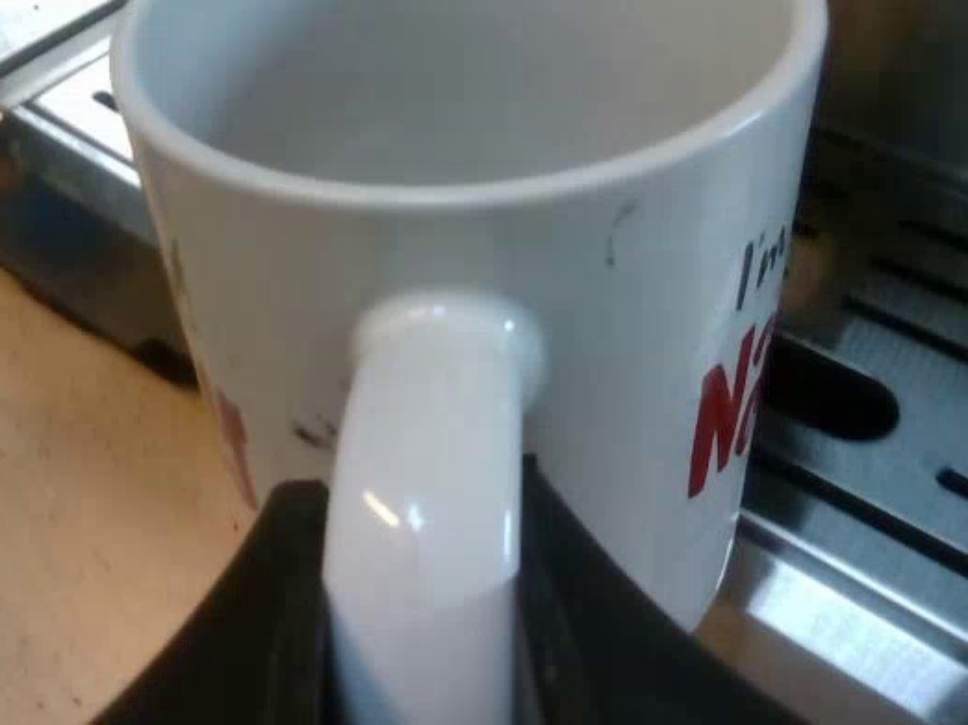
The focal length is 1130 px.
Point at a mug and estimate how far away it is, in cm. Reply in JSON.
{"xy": [468, 121], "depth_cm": 18.1}
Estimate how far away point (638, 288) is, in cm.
11.4
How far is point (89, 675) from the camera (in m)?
0.251
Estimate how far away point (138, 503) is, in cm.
28.2
